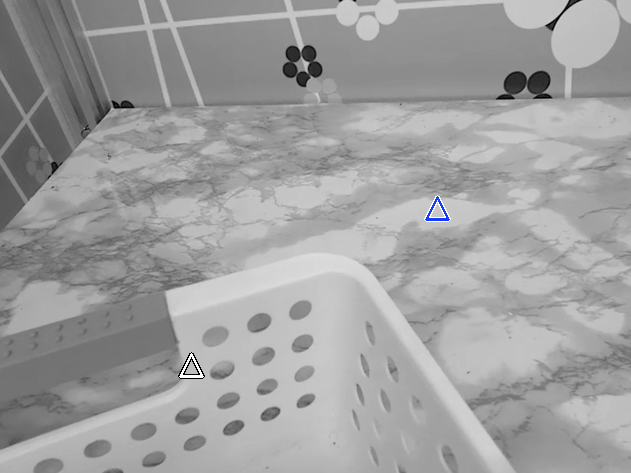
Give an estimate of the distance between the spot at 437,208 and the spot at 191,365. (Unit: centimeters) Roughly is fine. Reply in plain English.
It comes to 21 cm.
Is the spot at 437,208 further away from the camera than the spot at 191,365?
yep
